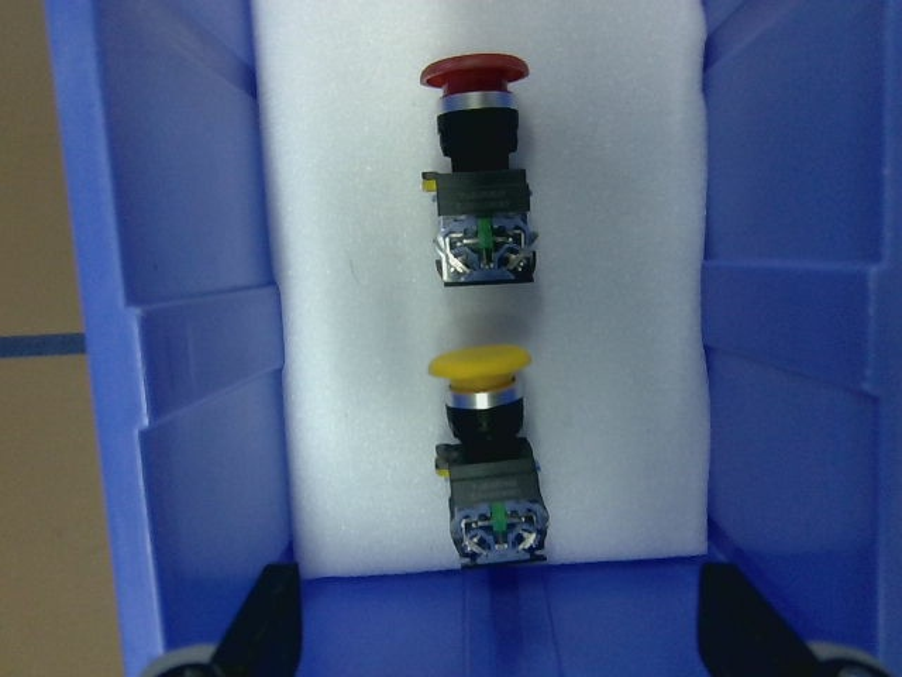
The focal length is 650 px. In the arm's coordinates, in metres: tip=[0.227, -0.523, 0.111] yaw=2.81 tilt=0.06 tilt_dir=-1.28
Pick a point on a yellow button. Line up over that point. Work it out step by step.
Yellow button: pixel (481, 367)
Going straight down, the gripper lands at: (498, 486)
Gap right in the image ≈ -0.005 m
Gap up in the image ≈ 0.044 m
Image right, in the arm's axes = (cos(yaw), sin(yaw)) = (cos(2.81), sin(2.81)) = (-0.946, 0.326)
Image up, in the arm's axes = (-sin(yaw), cos(yaw)) = (-0.326, -0.946)
Move = gap right × image right + gap up × image up = -0.005 × (-0.946, 0.326) + 0.044 × (-0.326, -0.946) = (-0.010, -0.043) m
New position = tip + move = (0.227, -0.523) + (-0.010, -0.043) = (0.217, -0.566) m
Length of the move = √((-0.010)² + (-0.043)²) = 0.044 m
Lined up already (within 0.02 m)? 0.044 ≥ 0.02, so no
